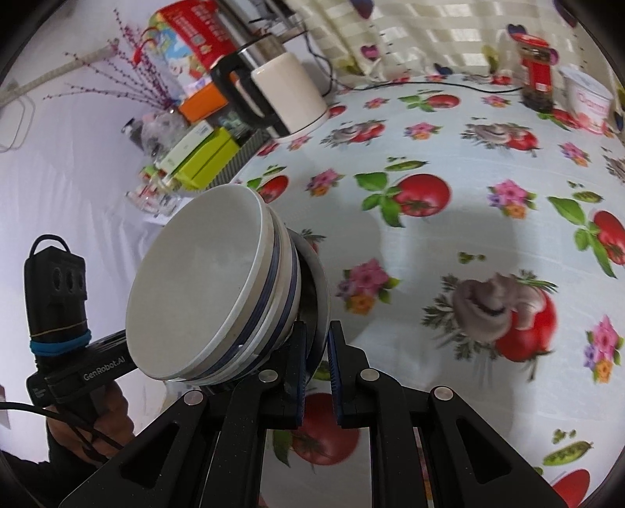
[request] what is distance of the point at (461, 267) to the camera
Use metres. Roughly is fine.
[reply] 0.18 metres
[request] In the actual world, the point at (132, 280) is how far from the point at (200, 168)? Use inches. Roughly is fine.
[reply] 32 inches
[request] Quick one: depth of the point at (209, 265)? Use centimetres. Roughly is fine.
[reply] 15 centimetres
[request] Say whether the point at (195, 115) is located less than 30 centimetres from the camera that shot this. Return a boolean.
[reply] false
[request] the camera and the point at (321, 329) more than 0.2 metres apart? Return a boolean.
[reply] false
